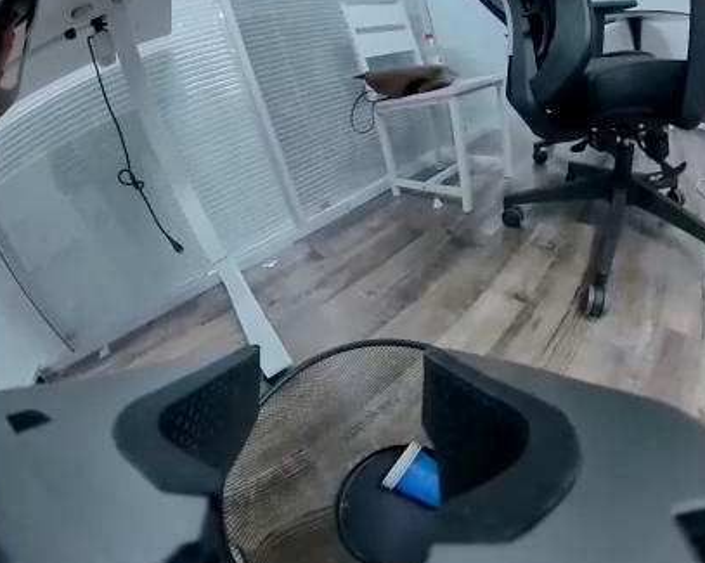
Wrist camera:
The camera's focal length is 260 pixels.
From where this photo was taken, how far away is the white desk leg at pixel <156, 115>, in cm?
Roughly 37.6 centimeters.
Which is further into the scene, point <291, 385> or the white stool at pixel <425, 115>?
Farther: the white stool at pixel <425, 115>
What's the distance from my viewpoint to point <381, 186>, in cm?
Around 120.0 centimeters.
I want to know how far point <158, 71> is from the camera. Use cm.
It's roughly 52.6 centimeters from the lens.
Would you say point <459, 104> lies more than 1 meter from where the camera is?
nope
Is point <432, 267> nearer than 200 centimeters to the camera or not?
yep
